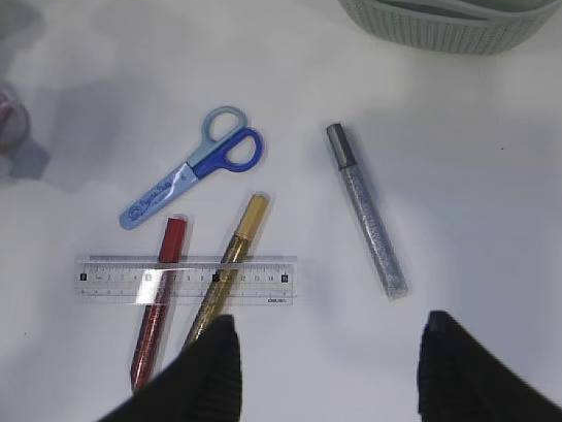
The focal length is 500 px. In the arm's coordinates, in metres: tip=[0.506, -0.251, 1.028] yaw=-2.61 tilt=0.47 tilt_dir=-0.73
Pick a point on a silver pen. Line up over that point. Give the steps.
Silver pen: pixel (388, 268)
Going straight down, the gripper lands at: (371, 262)
Offset right in the picture ≈ 0.011 m
Offset up in the picture ≈ -0.004 m
Picture right, in the arm's axes = (cos(yaw), sin(yaw)) = (cos(-2.61), sin(-2.61)) = (-0.862, -0.507)
Picture up, in the arm's axes = (-sin(yaw), cos(yaw)) = (0.507, -0.862)
Move = offset right · picture right + offset up · picture up = 0.011 · (-0.862, -0.507) + (-0.004) · (0.507, -0.862) = (-0.012, -0.002) m
Goal = tip + move = (0.506, -0.251) + (-0.012, -0.002) = (0.494, -0.253) m
Distance to move = √((-0.012)² + (-0.002)²) = 0.012 m
Lined up before the move (within 0.02 m)? 0.012 < 0.02, so yes
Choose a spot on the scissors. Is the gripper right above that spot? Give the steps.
Scissors: pixel (209, 157)
Going straight down, the gripper lands at: (371, 262)
Offset right in the picture ≈ -0.119 m
Offset up in the picture ≈ 0.077 m
Picture right, in the arm's axes = (cos(yaw), sin(yaw)) = (cos(-2.61), sin(-2.61)) = (-0.862, -0.507)
Picture up, in the arm's axes = (-sin(yaw), cos(yaw)) = (0.507, -0.862)
Move = offset right · picture right + offset up · picture up = -0.119 · (-0.862, -0.507) + 0.077 · (0.507, -0.862) = (0.142, -0.006) m
Goal = tip + move = (0.506, -0.251) + (0.142, -0.006) = (0.648, -0.257) m
Distance to move = √(0.142² + (-0.006)²) = 0.142 m
Lined up (within 0.02 m)? 0.142 ≥ 0.02, so no
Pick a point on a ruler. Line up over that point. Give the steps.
Ruler: pixel (106, 279)
Going straight down, the gripper lands at: (371, 262)
Offset right in the picture ≈ -0.198 m
Offset up in the picture ≈ -0.013 m
Picture right, in the arm's axes = (cos(yaw), sin(yaw)) = (cos(-2.61), sin(-2.61)) = (-0.862, -0.507)
Picture up, in the arm's axes = (-sin(yaw), cos(yaw)) = (0.507, -0.862)
Move = offset right · picture right + offset up · picture up = -0.198 · (-0.862, -0.507) + (-0.013) · (0.507, -0.862) = (0.164, 0.112) m
Goal = tip + move = (0.506, -0.251) + (0.164, 0.112) = (0.670, -0.139) m
Distance to move = √(0.164² + 0.112²) = 0.199 m
Lined up before the move (within 0.02 m)? 0.199 ≥ 0.02, so no
